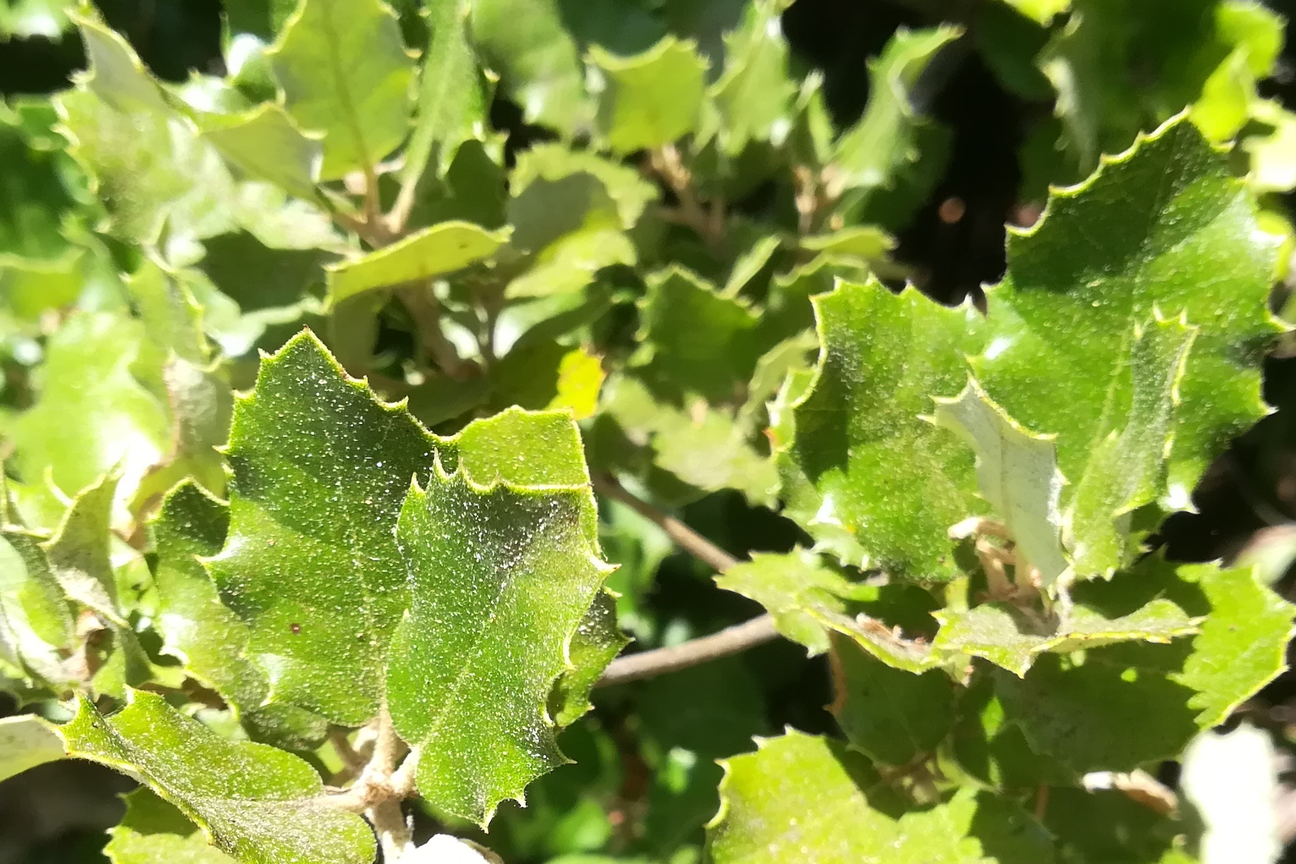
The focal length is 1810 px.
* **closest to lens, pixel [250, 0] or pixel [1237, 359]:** pixel [1237, 359]
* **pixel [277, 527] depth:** 11.9cm
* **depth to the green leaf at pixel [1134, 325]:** 12.7cm
